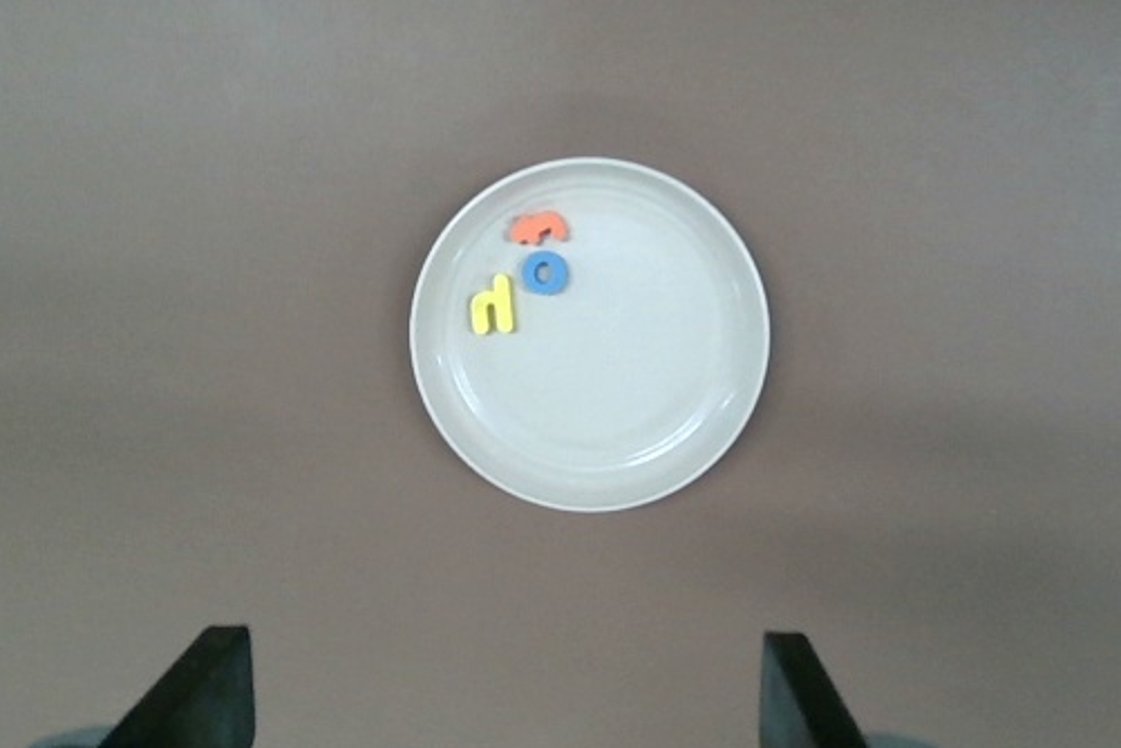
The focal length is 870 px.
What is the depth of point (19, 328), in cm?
53.1
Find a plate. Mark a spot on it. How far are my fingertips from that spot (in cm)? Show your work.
Where the fingertips would meet: pixel (514, 650), depth ≈ 16.4 cm
Plate: pixel (589, 337), depth ≈ 49.9 cm
Forward = object depth − fingertip depth = 49.9 − 16.4 = 33.5 cm
Right of the fingertips ≈ 2.1 cm
Down from the fingertips ≈ -5.9 cm
Total distance = √(forward² + right² + down²) = √(33.5² + 2.1² + (-5.9)²) = 34.1 cm
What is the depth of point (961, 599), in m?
0.512
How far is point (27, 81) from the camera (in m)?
0.505
